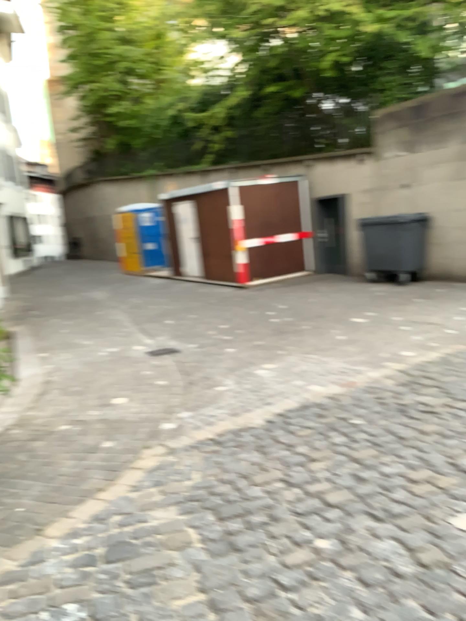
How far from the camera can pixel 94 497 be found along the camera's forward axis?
3.11m

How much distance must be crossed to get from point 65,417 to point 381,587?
10.2ft

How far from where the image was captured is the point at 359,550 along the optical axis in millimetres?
2391

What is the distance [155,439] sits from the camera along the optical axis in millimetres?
3945

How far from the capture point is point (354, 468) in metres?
3.19

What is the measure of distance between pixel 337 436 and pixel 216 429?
94 cm

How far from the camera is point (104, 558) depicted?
8.23 ft

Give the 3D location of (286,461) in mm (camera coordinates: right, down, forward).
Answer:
(341, 990, 3408)

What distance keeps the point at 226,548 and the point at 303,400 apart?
215 cm

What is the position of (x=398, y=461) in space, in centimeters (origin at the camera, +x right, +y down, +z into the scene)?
(101, 94, 322)

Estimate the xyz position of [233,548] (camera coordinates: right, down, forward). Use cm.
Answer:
(0, 115, 252)

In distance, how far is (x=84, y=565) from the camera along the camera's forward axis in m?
2.46

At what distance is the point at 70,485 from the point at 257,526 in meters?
1.30

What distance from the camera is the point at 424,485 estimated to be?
2904mm

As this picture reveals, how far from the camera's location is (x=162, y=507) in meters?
2.95

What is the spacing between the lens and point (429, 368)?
16.3 ft
